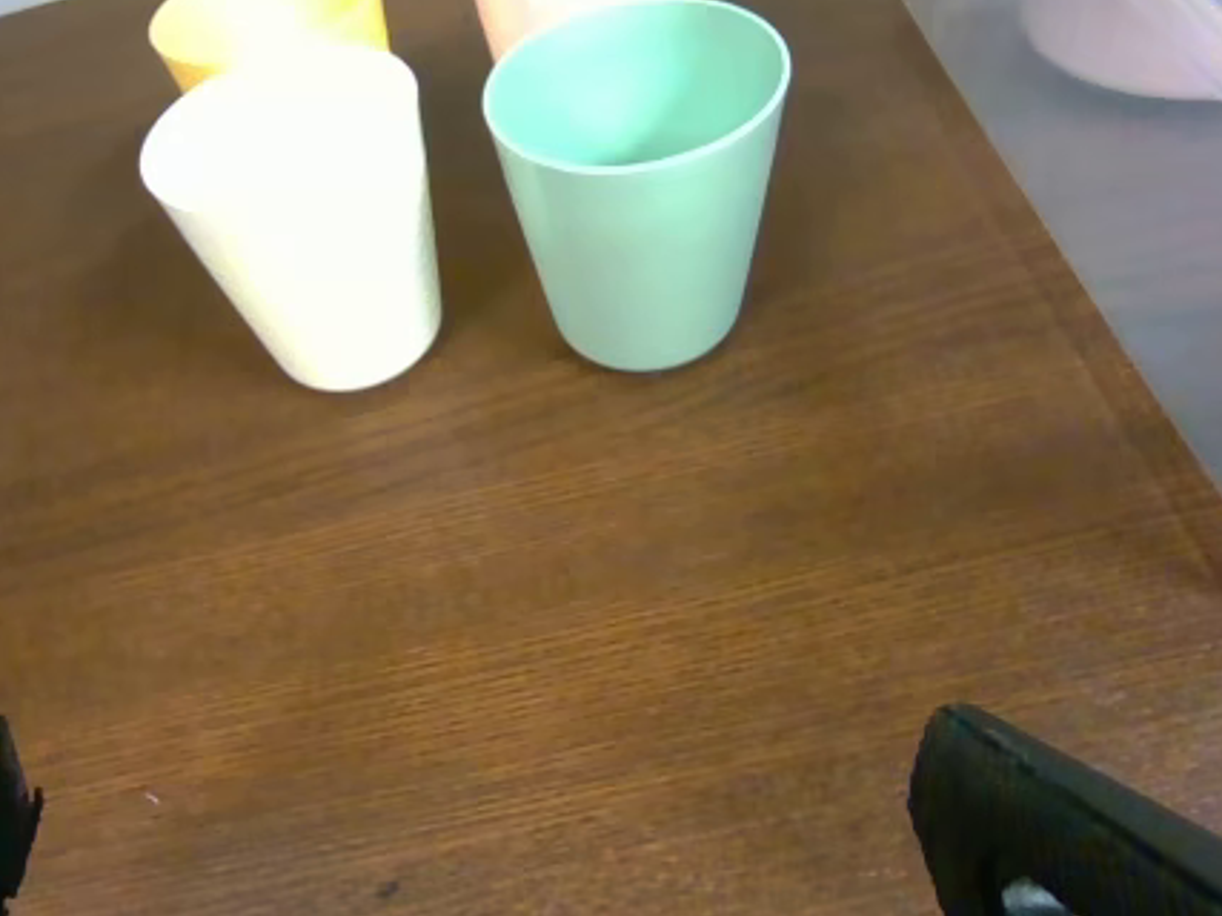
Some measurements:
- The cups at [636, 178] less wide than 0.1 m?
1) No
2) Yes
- 2
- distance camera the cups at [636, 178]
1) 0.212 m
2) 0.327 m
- 1
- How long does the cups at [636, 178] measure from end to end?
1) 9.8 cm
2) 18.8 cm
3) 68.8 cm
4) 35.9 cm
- 1
